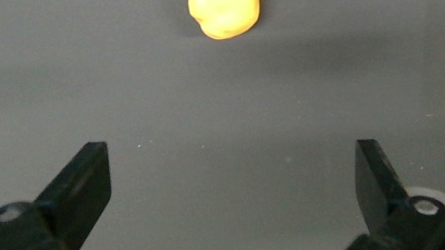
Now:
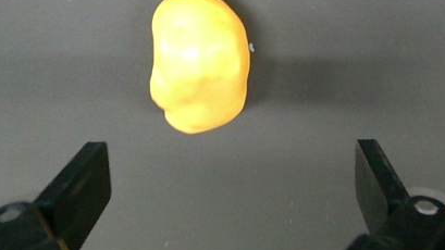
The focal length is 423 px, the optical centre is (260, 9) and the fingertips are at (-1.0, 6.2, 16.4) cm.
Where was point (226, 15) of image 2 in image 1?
out of view
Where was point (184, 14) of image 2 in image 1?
out of view
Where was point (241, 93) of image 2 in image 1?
[256, 4]
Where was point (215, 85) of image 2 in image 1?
out of view
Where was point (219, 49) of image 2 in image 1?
out of view
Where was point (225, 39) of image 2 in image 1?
out of view
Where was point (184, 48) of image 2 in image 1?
out of view
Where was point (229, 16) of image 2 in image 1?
out of view
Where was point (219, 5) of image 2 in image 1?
out of view
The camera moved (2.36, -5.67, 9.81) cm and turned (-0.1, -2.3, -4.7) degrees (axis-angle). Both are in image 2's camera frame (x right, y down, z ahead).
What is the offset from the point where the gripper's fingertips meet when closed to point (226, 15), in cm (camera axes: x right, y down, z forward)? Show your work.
Same point in image 1: out of view, so can't triangulate
Depth by eye ≈ 25.3 cm
Right of the camera = (x - centre x) × depth / focal length = (226 - 260) × 25.3 / 423 = -2.0 cm
Down from the camera = (y - centre y) × depth / focal length = (15 - 9) × 25.3 / 423 = 0.4 cm
Offset = (right, down, depth) - fingertips = (-2.0, 0.4, 25.3) - (-1.0, 6.2, 16.4) = (-1.0, -5.8, 8.9) cm
Would closing now pinch that exact spot? no
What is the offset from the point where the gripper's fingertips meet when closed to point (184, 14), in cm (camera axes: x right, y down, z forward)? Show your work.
Same point in image 1: out of view, so can't triangulate
Depth by eye ≈ 24.7 cm
Right of the camera = (x - centre x) × depth / focal length = (184 - 260) × 24.7 / 423 = -4.4 cm
Down from the camera = (y - centre y) × depth / focal length = (14 - 9) × 24.7 / 423 = 0.3 cm
Offset = (right, down, depth) - fingertips = (-4.4, 0.3, 24.7) - (-1.0, 6.2, 16.4) = (-3.4, -5.9, 8.3) cm
Would closing now pinch that exact spot? no
